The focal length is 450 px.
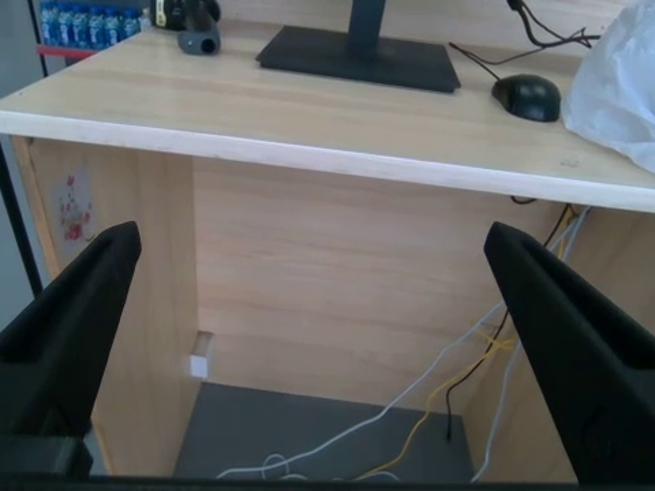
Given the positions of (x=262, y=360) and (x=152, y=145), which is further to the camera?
(x=262, y=360)

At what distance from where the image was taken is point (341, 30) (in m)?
0.671

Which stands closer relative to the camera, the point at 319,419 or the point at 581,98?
the point at 581,98

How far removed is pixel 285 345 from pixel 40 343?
1.077 m

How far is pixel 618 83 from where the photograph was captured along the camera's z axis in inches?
15.80

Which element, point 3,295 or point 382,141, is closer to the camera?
point 382,141

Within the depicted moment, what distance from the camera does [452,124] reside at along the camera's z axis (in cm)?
41.8

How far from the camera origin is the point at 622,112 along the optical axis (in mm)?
402

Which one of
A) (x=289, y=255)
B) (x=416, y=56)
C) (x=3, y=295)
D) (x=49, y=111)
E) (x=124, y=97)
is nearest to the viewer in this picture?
(x=49, y=111)

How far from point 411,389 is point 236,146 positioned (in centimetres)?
103.1

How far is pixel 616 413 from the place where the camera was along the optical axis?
0.084m

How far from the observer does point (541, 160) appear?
0.369 meters

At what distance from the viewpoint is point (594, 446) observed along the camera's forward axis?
9.0 centimetres

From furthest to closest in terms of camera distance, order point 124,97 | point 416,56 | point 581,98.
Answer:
point 416,56 > point 581,98 > point 124,97

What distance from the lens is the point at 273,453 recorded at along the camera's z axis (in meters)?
1.101

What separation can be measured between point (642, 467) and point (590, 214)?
88.4 centimetres

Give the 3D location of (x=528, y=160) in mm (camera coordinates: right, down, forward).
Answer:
(155, -66, 366)

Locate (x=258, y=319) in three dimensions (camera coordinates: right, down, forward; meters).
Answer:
(-0.174, 0.183, 1.078)

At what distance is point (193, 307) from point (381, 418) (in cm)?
59.2

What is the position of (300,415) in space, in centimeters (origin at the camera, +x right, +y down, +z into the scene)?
(-7.6, 45.5, 118.1)

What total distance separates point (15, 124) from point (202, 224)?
591mm

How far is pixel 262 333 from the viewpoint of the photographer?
3.624 feet

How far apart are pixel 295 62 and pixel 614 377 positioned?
488 millimetres
